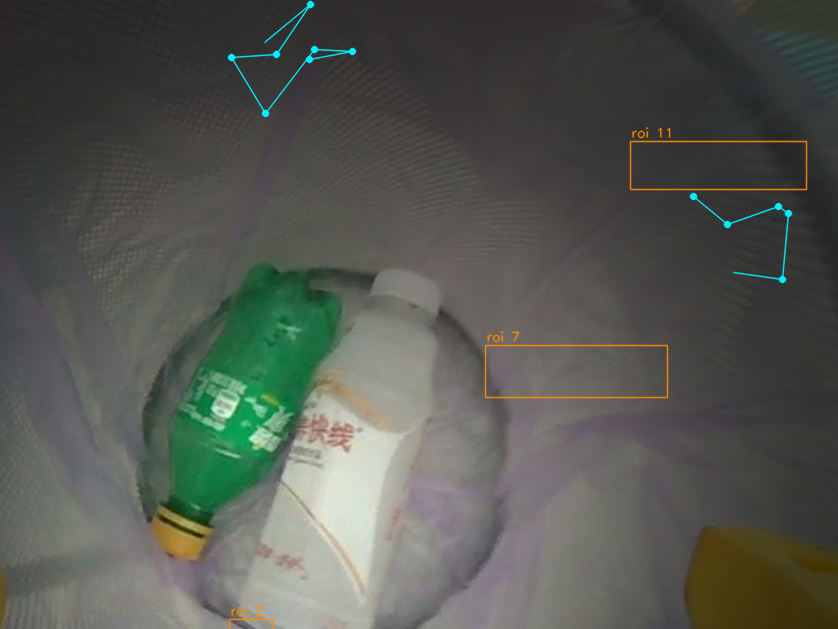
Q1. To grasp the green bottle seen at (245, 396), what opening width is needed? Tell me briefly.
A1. Somewhere near 2.5 in.

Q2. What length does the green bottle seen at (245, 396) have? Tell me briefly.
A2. close to 6.3 in

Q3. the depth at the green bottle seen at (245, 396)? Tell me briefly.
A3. 15.7 in from the camera.

